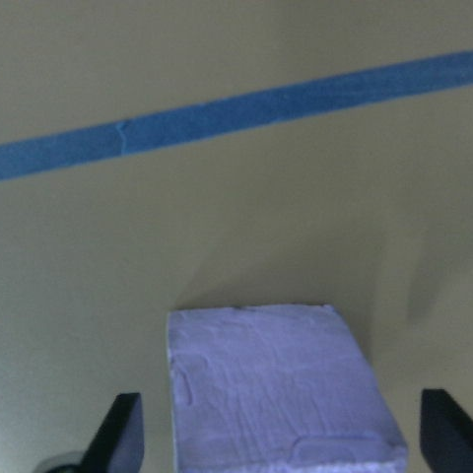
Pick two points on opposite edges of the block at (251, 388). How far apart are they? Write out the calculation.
Physical size ~ 5.5 cm
Endpoints: (171, 388), (377, 388)
Apparent size = 377 - 171 = 206 px
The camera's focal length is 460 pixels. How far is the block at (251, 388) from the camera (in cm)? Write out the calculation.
Distance = focal length * physical size / apparent size = 460 * 5.5 / 206 = 12.3 cm
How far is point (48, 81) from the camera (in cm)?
12.2
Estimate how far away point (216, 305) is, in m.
0.158
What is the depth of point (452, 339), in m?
0.179
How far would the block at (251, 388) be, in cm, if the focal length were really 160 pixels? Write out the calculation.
Distance = focal length * physical size / apparent size = 160 * 5.5 / 206 = 4.3 cm
